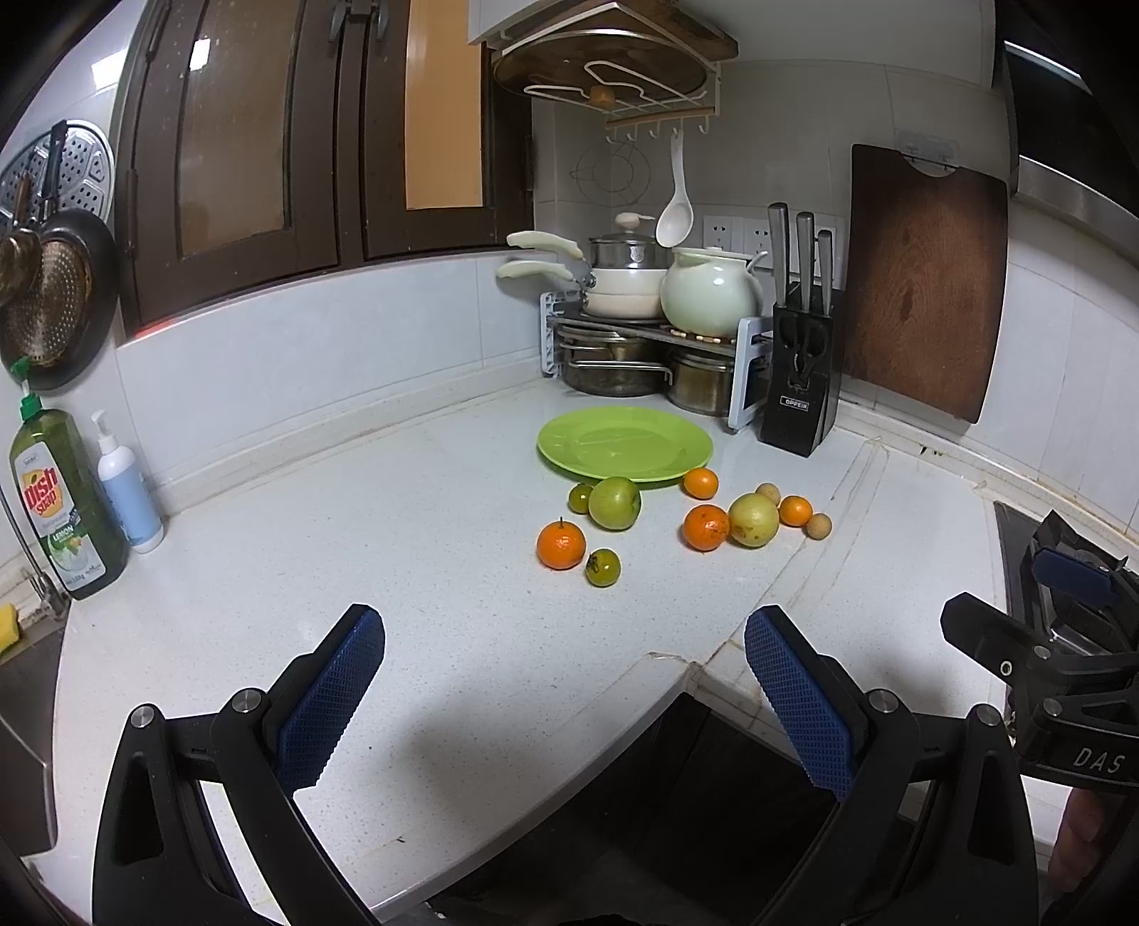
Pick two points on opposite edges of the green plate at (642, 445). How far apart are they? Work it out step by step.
Actual size ≈ 22.1 cm
Opposite edges: (538, 435), (712, 451)
Size in pixels = sqrt((712 - 538)^2 + (451 - 435)^2) = 175 px
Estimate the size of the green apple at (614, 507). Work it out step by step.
Actual size ≈ 4.9 cm
Opposite edges: (614, 476), (614, 530)
Size in pixels = 530 - 476 = 54 px
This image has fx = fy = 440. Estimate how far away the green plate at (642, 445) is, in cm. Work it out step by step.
Depth = focal length * actual size / size in pixels = 440 * 22.1 / 175 = 55.6 cm
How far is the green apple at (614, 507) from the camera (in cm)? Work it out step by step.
Depth = focal length * actual size / size in pixels = 440 * 4.9 / 54 = 39.9 cm
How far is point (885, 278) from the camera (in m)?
0.478
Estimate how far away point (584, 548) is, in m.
0.366
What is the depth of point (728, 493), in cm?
46.8
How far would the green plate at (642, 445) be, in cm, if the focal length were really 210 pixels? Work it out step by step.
Depth = focal length * actual size / size in pixels = 210 * 22.1 / 175 = 26.5 cm
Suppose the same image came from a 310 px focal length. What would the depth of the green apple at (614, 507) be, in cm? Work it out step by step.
Depth = focal length * actual size / size in pixels = 310 * 4.9 / 54 = 28.1 cm
